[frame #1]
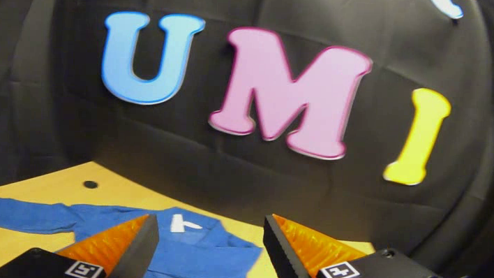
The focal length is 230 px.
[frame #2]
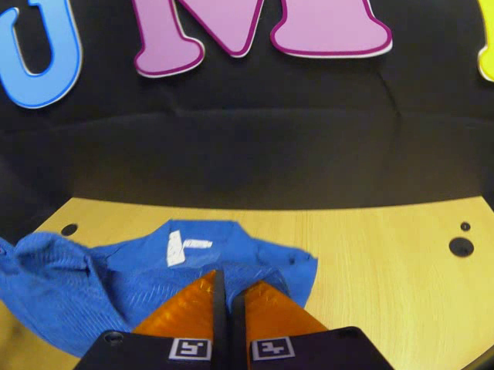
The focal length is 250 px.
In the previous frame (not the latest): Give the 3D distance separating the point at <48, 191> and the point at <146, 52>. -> approximately 536 mm
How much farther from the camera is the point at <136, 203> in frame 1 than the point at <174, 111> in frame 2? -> 224 mm
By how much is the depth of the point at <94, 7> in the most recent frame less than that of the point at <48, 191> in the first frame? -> 195 mm
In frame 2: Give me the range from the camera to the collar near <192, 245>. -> approximately 396 mm
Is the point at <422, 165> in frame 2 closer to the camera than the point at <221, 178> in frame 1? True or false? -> true
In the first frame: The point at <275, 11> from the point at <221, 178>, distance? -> approximately 507 mm
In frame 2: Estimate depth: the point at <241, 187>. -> approximately 425 mm
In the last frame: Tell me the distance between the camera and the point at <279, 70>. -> approximately 273 mm
